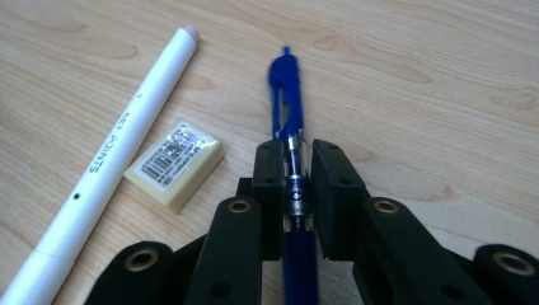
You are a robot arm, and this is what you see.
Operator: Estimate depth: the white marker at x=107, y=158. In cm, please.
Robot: It's 10.5 centimeters away.
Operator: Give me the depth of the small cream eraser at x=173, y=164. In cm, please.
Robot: 10.2 centimeters.
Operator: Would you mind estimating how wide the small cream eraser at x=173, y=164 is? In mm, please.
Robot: About 30 millimeters, judging by the image.
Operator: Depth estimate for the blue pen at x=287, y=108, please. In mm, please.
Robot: Approximately 108 millimeters.
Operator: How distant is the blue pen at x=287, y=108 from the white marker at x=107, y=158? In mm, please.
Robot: Just about 72 millimeters.
